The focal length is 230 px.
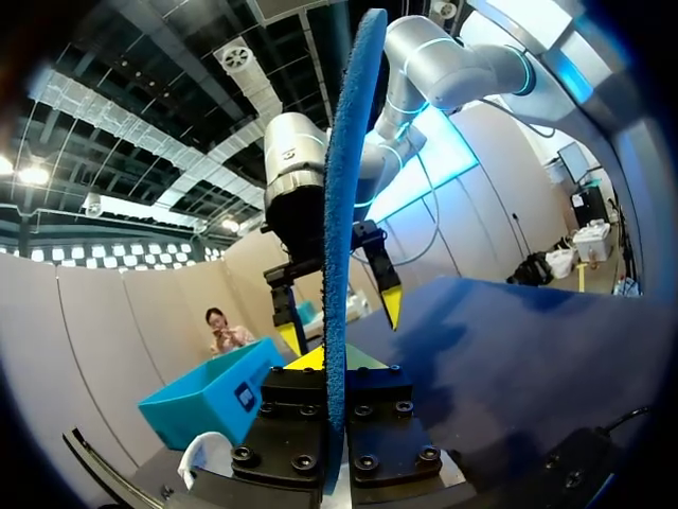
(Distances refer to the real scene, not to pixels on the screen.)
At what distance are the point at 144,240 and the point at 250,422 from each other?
6827 millimetres

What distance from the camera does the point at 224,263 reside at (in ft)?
8.95

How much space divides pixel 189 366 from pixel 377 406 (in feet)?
7.50

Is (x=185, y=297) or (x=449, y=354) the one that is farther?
(x=185, y=297)

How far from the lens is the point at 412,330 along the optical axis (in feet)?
1.76

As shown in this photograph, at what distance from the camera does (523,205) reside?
1.69m

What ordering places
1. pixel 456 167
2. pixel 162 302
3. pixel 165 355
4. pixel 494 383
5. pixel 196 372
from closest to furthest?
pixel 494 383, pixel 196 372, pixel 456 167, pixel 165 355, pixel 162 302

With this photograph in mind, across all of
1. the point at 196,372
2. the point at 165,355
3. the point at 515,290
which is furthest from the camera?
the point at 165,355

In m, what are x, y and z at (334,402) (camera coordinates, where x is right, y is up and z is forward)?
(-0.001, -0.049, 0.066)

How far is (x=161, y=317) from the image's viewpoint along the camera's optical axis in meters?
1.62

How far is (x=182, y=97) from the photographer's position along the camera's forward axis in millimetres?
2332

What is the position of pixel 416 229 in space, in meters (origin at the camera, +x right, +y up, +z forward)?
(0.751, 0.285, 2.006)

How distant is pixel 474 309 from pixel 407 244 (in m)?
1.66

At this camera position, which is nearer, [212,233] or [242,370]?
[242,370]

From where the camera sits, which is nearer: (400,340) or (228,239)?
(400,340)

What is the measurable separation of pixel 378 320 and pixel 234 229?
22.463ft

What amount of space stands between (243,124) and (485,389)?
5.01 m

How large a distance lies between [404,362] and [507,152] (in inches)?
98.56

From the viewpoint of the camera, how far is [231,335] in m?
1.73

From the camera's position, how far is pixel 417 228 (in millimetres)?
2001

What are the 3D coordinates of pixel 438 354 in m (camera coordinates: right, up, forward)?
(0.187, -0.176, 0.360)

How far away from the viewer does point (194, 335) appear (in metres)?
1.85

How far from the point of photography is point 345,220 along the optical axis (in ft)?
0.20
